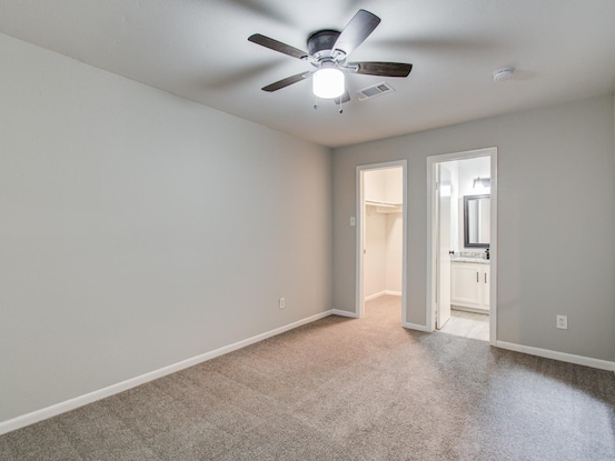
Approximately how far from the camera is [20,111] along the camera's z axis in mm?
2245

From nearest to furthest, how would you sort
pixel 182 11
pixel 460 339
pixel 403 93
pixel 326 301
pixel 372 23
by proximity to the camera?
1. pixel 372 23
2. pixel 182 11
3. pixel 403 93
4. pixel 460 339
5. pixel 326 301

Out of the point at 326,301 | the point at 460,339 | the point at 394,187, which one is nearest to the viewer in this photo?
the point at 460,339

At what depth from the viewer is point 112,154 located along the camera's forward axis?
2.67m

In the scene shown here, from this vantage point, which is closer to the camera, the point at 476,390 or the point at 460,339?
the point at 476,390

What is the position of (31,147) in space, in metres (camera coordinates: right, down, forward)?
(-1.82, -0.55, 2.29)

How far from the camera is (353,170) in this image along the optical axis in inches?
185

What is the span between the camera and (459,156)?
3.71 metres

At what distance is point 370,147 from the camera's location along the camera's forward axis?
4501 mm

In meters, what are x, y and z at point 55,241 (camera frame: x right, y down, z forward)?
(-1.74, 0.08, 2.39)

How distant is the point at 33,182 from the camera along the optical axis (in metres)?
2.30

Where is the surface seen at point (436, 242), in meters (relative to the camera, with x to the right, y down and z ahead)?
(1.60, 0.15, 3.99)

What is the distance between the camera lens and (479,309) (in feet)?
15.7

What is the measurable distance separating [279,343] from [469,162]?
4069 millimetres

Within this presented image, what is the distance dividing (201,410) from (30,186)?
6.26 ft

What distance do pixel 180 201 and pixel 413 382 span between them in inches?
102

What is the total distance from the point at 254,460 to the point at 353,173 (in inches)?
144

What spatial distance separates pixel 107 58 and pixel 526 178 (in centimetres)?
382

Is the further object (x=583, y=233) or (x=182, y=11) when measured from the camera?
(x=583, y=233)

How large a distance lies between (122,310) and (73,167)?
1142mm

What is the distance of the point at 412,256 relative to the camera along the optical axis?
4.12 metres

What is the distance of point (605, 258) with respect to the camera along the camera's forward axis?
2835 millimetres

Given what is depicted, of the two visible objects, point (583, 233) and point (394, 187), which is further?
point (394, 187)
